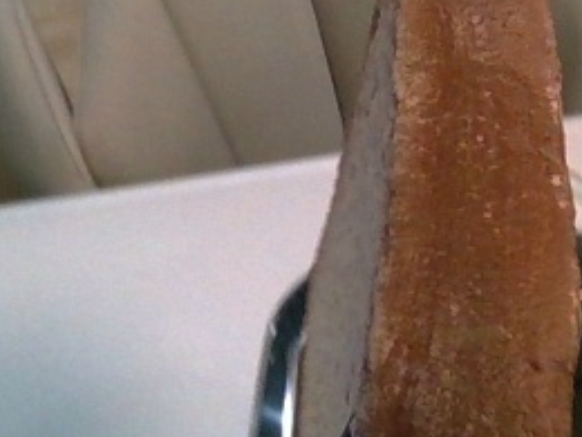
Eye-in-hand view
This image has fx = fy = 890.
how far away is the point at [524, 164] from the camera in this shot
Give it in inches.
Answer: 3.2 inches.
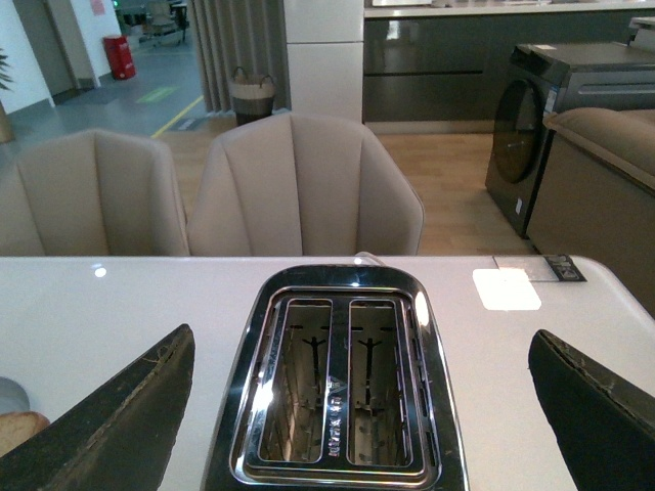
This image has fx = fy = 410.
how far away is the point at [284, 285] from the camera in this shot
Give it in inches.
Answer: 14.0 inches.
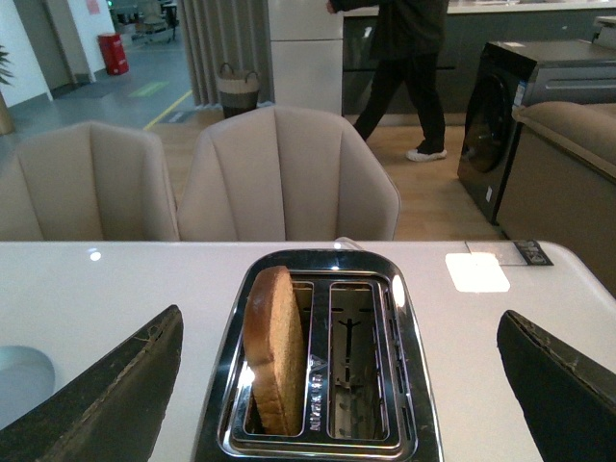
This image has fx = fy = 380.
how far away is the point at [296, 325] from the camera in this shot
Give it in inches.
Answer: 11.9 inches.
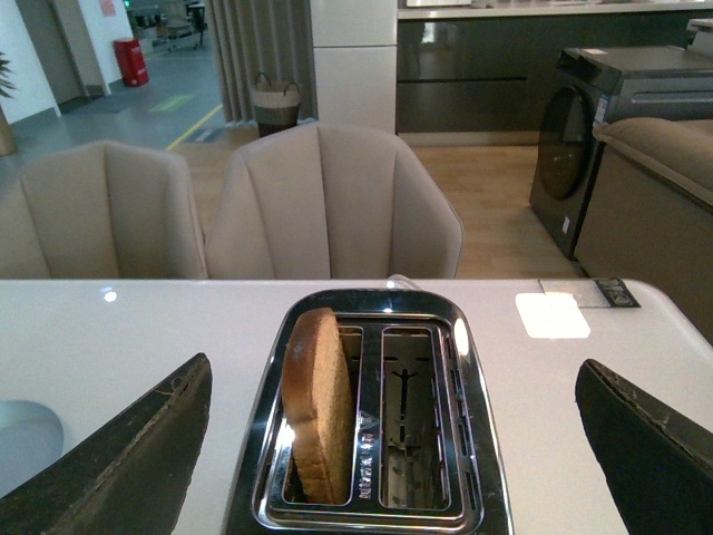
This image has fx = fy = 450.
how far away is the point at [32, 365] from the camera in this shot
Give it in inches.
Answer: 23.0 inches.
